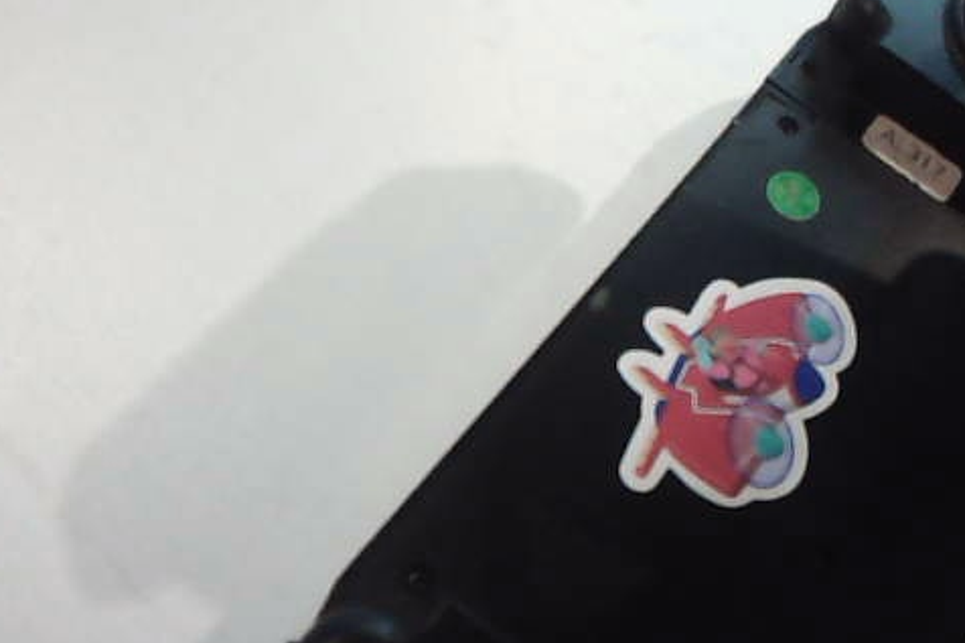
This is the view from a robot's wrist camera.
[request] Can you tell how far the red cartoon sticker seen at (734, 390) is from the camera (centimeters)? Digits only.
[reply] 14
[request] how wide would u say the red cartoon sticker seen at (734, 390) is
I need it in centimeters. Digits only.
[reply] 3
